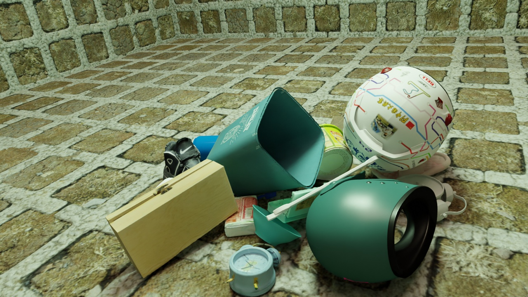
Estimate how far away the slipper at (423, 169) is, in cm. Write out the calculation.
Edges: (377, 177), (450, 158)
Actual span parallel to the image plane ≈ 19.7 cm
Span in the image = √((450 − 377)² + (177 − 158)²) = 75 px
Focal length ≈ 380 px
Distance from the camera = focal length × actual span / span in the image = 380 × 19.7 / 75 = 99.8 cm
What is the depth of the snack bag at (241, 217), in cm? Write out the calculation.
Edges: (240, 196), (240, 236)
Actual span parallel to the image plane ≈ 9.1 cm
Span in the image = 236 − 196 = 40 px
Distance from the camera = focal length × actual span / span in the image = 380 × 9.1 / 40 = 86.5 cm
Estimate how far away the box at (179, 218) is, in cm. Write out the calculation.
Edges: (123, 248), (229, 183)
Actual span parallel to the image plane ≈ 26.6 cm
Span in the image = √((229 − 123)² + (248 − 183)²) = 124 px
Distance from the camera = focal length × actual span / span in the image = 380 × 26.6 / 124 = 81.5 cm
